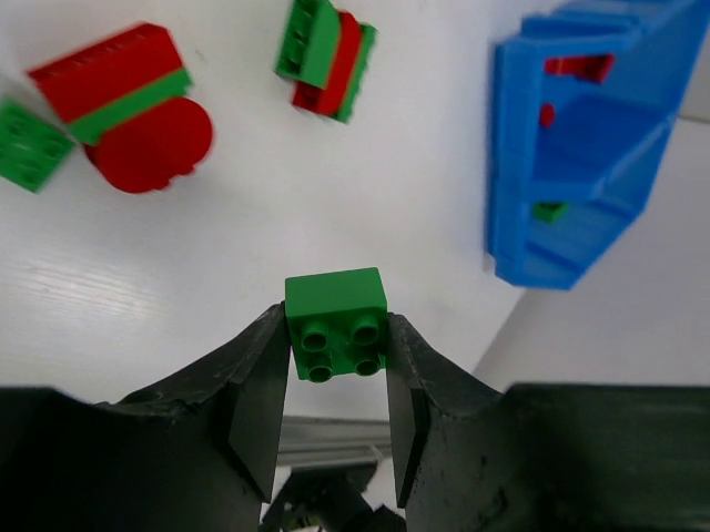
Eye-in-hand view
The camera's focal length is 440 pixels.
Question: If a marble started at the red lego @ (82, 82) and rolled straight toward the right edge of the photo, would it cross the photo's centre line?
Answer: yes

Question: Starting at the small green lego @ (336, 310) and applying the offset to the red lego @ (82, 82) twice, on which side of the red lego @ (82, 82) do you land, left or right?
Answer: left

